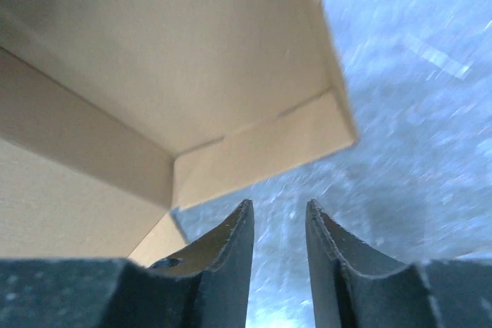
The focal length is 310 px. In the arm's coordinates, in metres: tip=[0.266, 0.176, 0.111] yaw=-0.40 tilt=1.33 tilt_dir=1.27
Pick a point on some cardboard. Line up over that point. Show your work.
Cardboard: at (162, 100)
Where the gripper would land: (327, 243)
Gap right in the image ~ -0.112 m
Gap up in the image ~ 0.109 m
Image right, in the arm's axes = (cos(yaw), sin(yaw)) = (cos(-0.40), sin(-0.40)) = (0.921, -0.389)
Image up, in the arm's axes = (-sin(yaw), cos(yaw)) = (0.389, 0.921)
Move = gap right * image right + gap up * image up = -0.112 * (0.921, -0.389) + 0.109 * (0.389, 0.921) = (-0.061, 0.144) m
Goal = tip + move = (0.266, 0.176) + (-0.061, 0.144) = (0.205, 0.320) m
Length of the move = sqrt((-0.061)**2 + 0.144**2) = 0.156 m
Lined up to begin with (within 0.02 m)? 0.156 >= 0.02, so no
